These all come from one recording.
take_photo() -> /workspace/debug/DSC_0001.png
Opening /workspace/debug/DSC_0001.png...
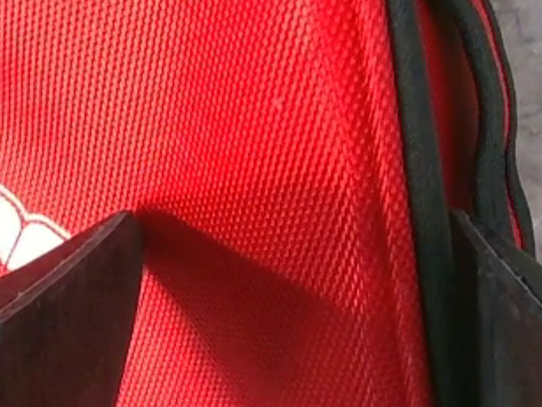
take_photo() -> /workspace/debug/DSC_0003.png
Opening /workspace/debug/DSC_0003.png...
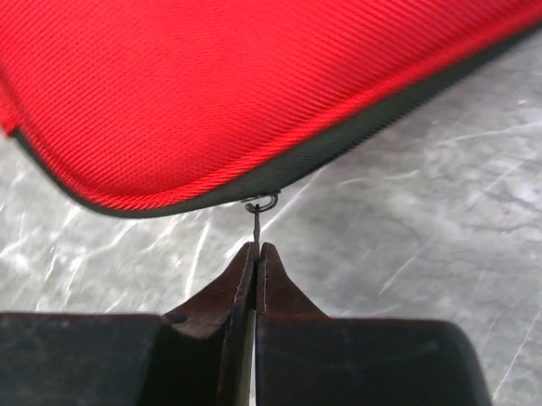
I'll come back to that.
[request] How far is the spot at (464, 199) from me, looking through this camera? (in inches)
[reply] 8.2 inches
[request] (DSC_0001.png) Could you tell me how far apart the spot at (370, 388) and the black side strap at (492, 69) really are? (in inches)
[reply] 2.7 inches
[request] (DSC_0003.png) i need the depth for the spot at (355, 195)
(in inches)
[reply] 8.2 inches
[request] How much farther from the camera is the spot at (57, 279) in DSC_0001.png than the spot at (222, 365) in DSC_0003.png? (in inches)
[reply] 2.1 inches
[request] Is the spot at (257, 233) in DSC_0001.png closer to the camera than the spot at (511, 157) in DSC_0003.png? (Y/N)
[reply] Y
